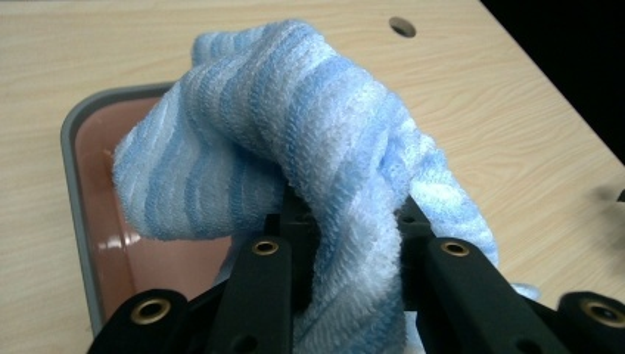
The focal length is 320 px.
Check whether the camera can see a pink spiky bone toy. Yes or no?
no
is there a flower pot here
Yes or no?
no
